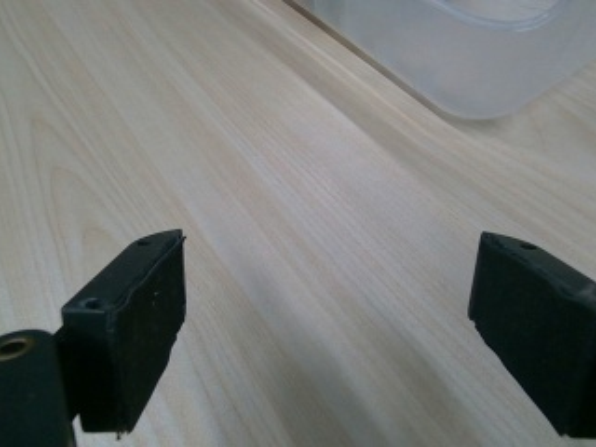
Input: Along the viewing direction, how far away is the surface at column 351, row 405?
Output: About 0.122 meters.
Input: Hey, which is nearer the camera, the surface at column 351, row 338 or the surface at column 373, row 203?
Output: the surface at column 351, row 338
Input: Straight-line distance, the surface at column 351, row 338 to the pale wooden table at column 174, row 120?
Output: About 0.131 meters.
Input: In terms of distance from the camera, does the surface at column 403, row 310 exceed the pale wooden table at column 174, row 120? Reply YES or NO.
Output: NO
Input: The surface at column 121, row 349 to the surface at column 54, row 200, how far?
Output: Straight line: 0.140 meters.
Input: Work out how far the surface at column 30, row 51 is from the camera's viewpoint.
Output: The camera is 0.239 meters from the surface at column 30, row 51.
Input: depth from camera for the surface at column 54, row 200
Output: The depth is 0.175 meters.
